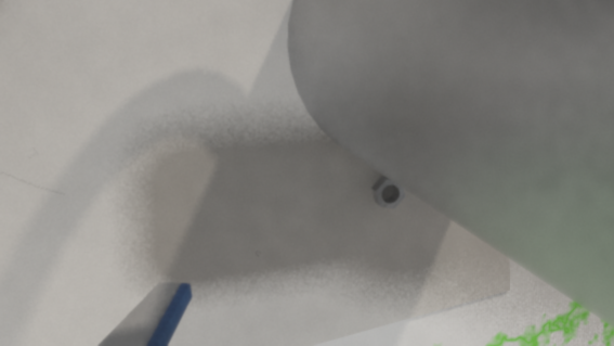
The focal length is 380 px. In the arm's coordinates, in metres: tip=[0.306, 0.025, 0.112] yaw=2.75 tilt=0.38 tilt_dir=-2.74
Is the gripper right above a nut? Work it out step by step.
Nut: pixel (391, 200)
Where the gripper would land: (356, 231)
Error right in the image: about 0.012 m
Error up in the image: about 0.011 m
Image right, in the arm's axes = (cos(yaw), sin(yaw)) = (cos(2.75), sin(2.75)) = (-0.924, 0.382)
Image up, in the arm's axes = (-sin(yaw), cos(yaw)) = (-0.382, -0.924)
Move = error right * image right + error up * image up = 0.012 * (-0.924, 0.382) + 0.011 * (-0.382, -0.924) = (-0.015, -0.006) m
Target = tip + move = (0.306, 0.025) + (-0.015, -0.006) = (0.291, 0.019) m
Length of the move = sqrt((-0.015)^2 + (-0.006)^2) = 0.016 m
Lined up (within 0.02 m)? 0.016 < 0.02, so yes
